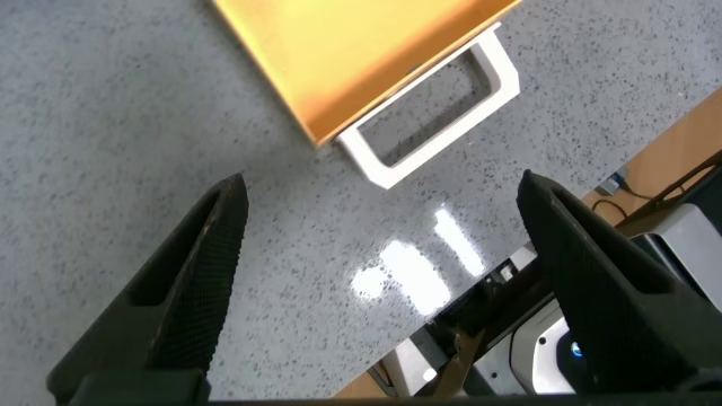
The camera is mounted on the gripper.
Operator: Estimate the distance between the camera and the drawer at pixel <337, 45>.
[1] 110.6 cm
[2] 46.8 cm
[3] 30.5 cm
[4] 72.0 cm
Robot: 3
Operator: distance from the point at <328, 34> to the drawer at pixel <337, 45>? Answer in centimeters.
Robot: 1.2 cm.
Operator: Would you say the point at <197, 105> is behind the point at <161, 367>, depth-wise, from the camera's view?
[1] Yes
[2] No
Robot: 1
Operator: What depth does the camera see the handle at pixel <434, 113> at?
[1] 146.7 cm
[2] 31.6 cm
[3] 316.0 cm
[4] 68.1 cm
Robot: 2
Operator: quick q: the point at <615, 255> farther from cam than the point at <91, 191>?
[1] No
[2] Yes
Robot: 1
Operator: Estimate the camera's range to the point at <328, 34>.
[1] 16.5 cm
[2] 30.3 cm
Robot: 2
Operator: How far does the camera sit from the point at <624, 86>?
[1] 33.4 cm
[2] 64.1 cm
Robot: 1
